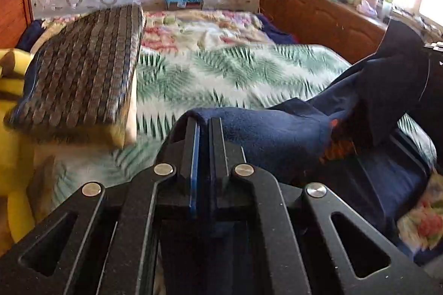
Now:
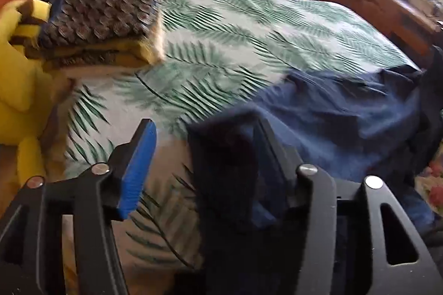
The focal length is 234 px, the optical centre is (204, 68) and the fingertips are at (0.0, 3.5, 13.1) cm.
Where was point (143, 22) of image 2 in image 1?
[110, 111]
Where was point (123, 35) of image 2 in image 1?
[92, 125]
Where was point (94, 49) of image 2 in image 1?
[66, 132]
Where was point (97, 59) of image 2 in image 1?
[70, 140]
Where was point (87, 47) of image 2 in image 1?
[60, 131]
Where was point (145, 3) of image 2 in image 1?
[114, 87]
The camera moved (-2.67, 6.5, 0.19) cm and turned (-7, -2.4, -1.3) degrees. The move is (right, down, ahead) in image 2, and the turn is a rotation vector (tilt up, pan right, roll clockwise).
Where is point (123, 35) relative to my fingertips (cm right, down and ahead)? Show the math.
Same point in image 1: (92, 125)
Lens distortion: too large to triangulate
Depth by eye ~ 24.3 cm
Right of the camera ~ -8.8 cm
Down from the camera ~ -3.6 cm
From the fingertips = (right, down, depth) - fingertips = (-8.8, -3.6, 24.3) - (0.0, 3.5, 13.1) = (-8.8, -7.1, 11.2) cm
Between the fingers? no
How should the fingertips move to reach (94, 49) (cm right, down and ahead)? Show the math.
Same point in image 1: (66, 132)
Lens distortion: too large to triangulate
Depth by eye ~ 24.6 cm
Right of the camera ~ -12.6 cm
Down from the camera ~ -2.3 cm
From the fingertips = (right, down, depth) - fingertips = (-12.6, -2.3, 24.6) - (0.0, 3.5, 13.1) = (-12.6, -5.8, 11.5) cm
Between the fingers? no
